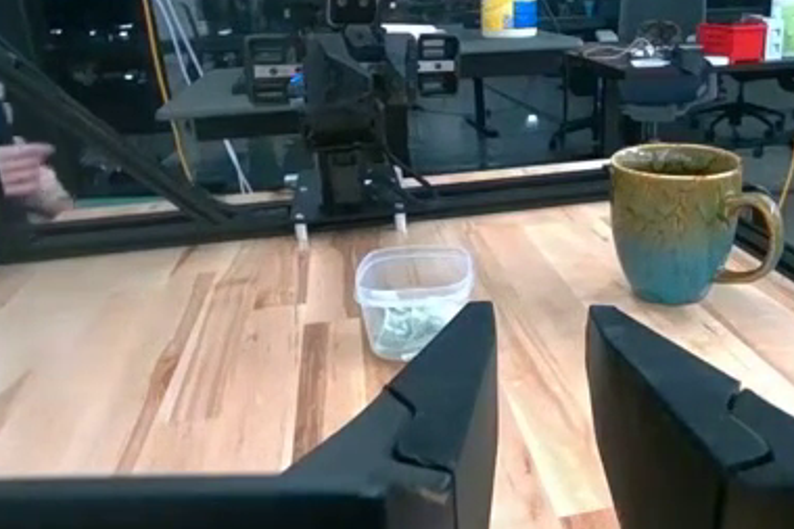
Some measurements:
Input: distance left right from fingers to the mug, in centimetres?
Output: right 13.0
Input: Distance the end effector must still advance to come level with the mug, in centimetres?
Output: 36.9
